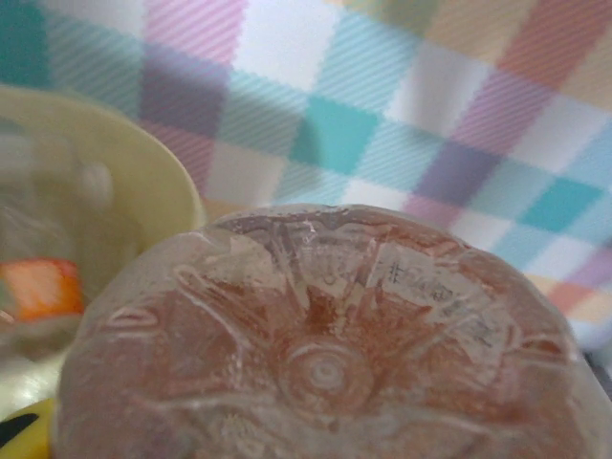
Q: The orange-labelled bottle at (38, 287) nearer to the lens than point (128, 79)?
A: yes
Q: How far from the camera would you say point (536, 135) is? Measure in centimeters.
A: 45.4
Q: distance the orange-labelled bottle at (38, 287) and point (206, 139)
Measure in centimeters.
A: 24.6
